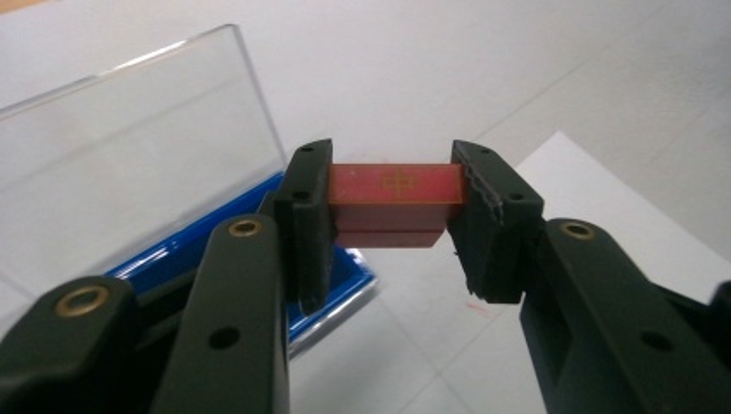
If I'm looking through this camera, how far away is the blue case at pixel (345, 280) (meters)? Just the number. 0.192
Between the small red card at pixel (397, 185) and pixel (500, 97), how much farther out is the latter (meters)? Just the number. 0.188
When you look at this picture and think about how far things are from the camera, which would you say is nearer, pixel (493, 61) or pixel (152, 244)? pixel (152, 244)
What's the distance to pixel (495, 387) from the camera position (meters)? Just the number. 0.187
